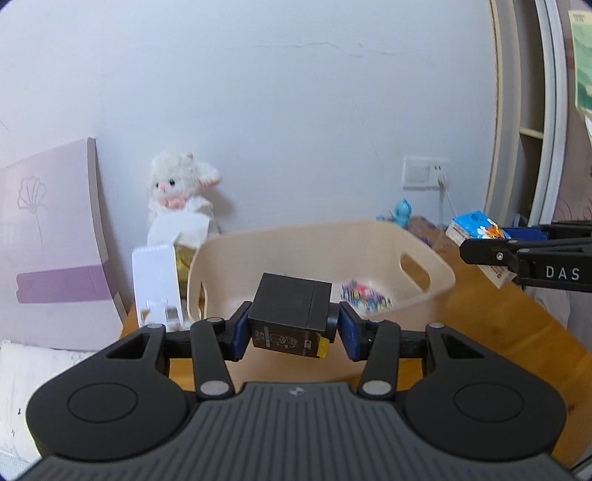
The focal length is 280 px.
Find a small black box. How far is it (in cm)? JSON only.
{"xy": [291, 315], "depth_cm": 13.0}
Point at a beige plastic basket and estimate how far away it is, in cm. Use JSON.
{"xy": [374, 241], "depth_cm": 43.9}
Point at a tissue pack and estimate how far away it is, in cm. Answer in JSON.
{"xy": [476, 231], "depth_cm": 18.1}
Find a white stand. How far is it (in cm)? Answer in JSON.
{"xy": [157, 281], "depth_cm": 33.8}
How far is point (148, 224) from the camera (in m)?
0.499
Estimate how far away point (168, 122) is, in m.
0.527
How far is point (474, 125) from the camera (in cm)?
69.0
